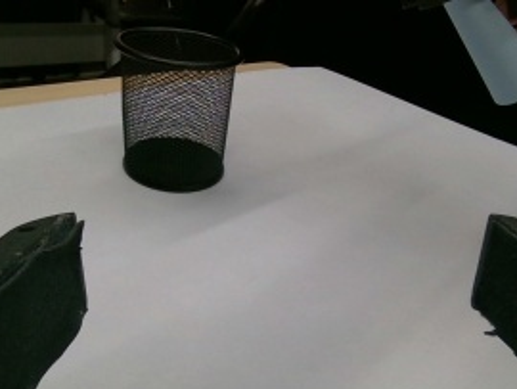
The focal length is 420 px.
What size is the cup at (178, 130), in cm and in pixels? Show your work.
Physical size ≈ 12.4 cm
Edge pixels: (178, 29), (178, 190)
Size in pixels = 190 - 29 = 161 px
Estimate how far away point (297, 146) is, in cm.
42.6
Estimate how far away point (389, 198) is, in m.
0.370
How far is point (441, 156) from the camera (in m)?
0.472
